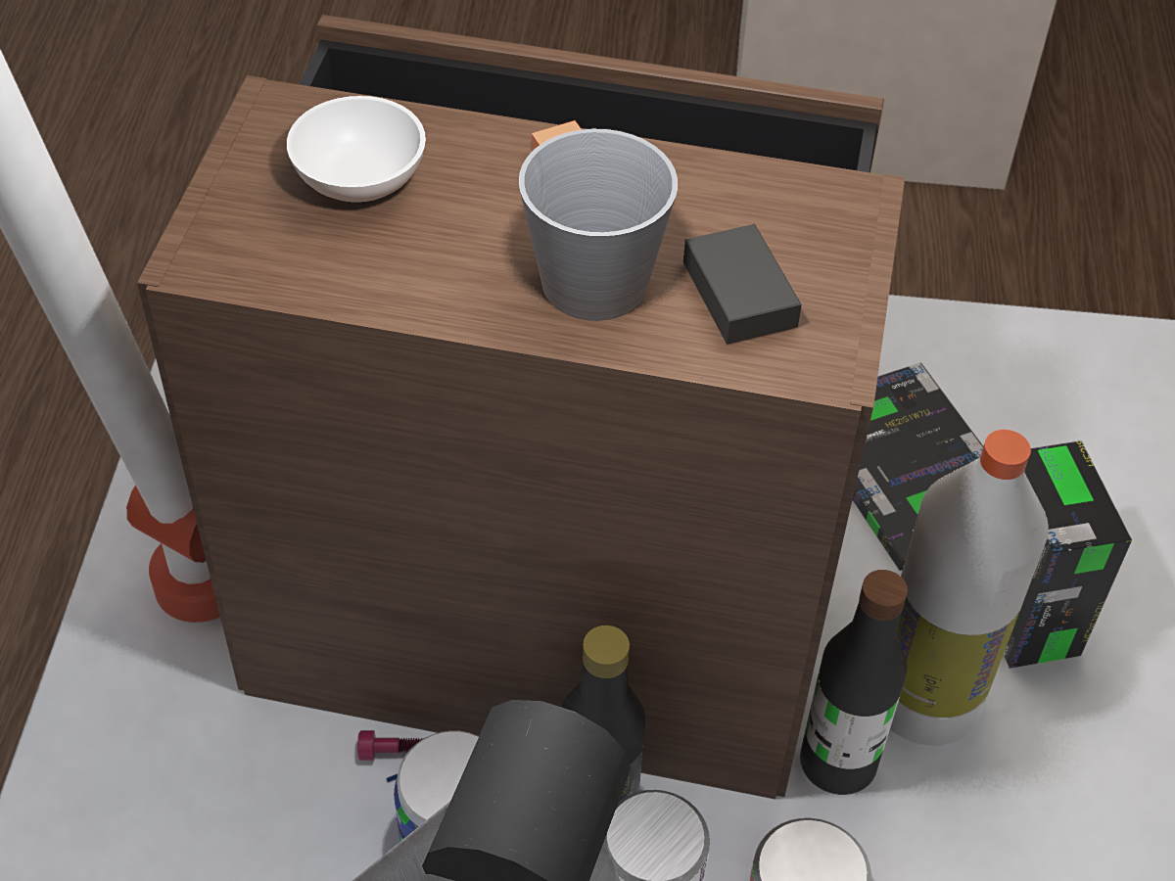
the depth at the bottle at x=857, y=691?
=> 1.21 metres
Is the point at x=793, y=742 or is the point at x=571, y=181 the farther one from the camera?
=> The point at x=793, y=742
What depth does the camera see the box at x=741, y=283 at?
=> 1.00 metres
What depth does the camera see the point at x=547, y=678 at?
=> 1.25 metres
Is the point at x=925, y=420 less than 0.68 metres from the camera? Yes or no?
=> No
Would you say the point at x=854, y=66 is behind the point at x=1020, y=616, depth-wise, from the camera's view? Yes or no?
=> Yes
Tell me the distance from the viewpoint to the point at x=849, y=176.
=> 1.10 metres
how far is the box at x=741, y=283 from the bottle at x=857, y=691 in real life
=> 0.35 metres
